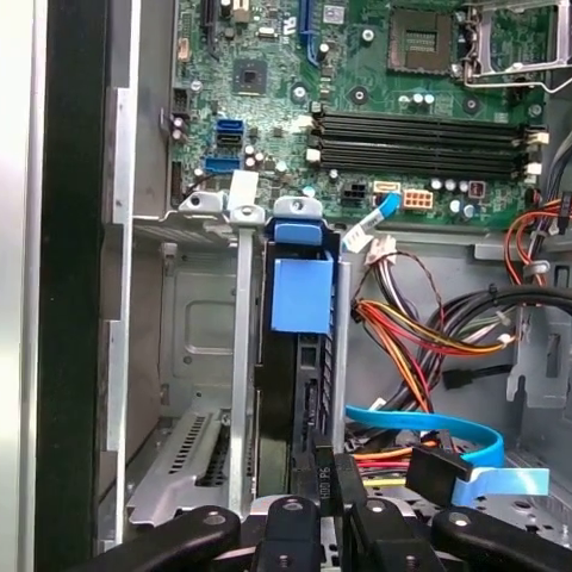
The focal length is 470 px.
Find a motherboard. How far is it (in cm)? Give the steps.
Position in the image: (337, 98)
Edge pixels: (172, 109), (543, 115)
Size in the image = sqrt((543 - 172)^2 + (115 - 109)^2) = 371 px
Physical size ≈ 24.2 cm
Distance = focal length * physical size / size in the image = 470 * 24.2 / 371 = 30.7 cm
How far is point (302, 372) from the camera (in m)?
0.17
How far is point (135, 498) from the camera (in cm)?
18.7
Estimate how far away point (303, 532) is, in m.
0.10
